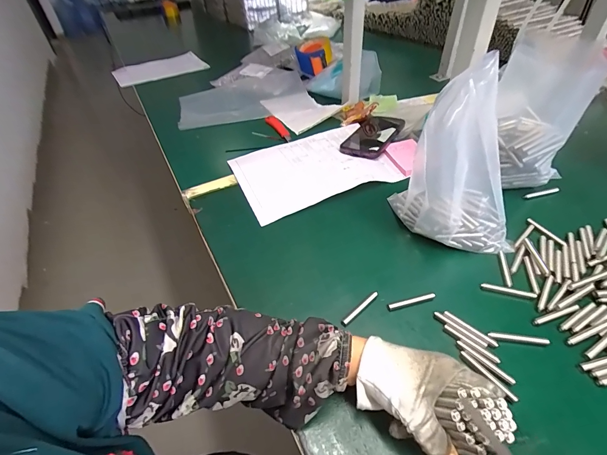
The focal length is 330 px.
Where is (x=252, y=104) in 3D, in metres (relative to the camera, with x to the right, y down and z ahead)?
(-0.133, -0.320, 0.856)

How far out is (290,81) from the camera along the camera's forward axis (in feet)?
3.049

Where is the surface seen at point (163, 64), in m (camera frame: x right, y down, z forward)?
(-0.550, -0.640, 1.289)

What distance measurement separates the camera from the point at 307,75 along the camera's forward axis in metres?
0.957

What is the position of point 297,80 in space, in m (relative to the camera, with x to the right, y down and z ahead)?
(-0.017, -0.416, 0.934)

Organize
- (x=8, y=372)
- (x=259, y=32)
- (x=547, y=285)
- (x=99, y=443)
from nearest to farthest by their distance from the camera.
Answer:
(x=8, y=372) → (x=99, y=443) → (x=547, y=285) → (x=259, y=32)

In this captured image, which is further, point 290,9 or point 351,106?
point 290,9

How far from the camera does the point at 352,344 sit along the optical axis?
0.294 metres

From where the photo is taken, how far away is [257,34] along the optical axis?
145.6cm

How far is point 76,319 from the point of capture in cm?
24.5

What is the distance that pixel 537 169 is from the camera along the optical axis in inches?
19.46

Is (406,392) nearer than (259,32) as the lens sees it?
Yes

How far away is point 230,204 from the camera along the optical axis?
546 mm

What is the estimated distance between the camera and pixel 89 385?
223 mm

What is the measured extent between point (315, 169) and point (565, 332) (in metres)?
0.425

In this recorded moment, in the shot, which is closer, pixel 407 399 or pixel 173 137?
pixel 407 399

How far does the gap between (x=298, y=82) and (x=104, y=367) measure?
2.849 feet

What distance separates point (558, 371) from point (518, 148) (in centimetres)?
30.1

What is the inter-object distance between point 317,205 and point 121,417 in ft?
1.207

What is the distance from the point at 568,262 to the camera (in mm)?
420

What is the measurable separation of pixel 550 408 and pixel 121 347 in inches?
14.96

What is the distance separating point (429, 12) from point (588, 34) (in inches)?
26.48

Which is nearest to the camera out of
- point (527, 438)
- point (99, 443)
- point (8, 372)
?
point (8, 372)
